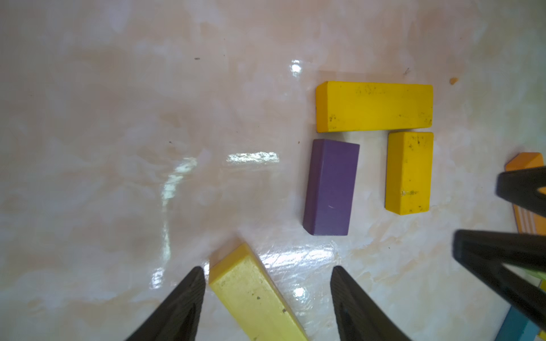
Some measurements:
(1) Looking at the purple block near <331, 187>, how wide is it (mm)? Leave out the unit.
Solution: 31
(2) how far away is the pale yellow long block near <257, 295> from the camera in this shot
I need it in mm. Leave out the unit.
Solution: 119
(3) How big is the purple block near <331, 187> along its longest side (mm)? Leave out the unit.
Solution: 59
(4) Tell me the distance from the camera to the purple block near <331, 187>. I need it in mm. Leave out the unit.
Solution: 126
